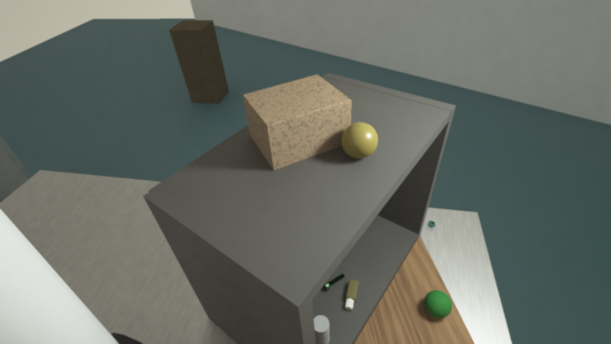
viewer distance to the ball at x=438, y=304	20 inches
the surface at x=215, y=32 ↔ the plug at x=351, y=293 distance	103 inches
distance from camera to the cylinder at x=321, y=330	19 inches
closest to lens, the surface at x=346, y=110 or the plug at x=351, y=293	the surface at x=346, y=110
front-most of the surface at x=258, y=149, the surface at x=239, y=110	the surface at x=258, y=149
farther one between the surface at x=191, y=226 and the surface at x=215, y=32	the surface at x=215, y=32
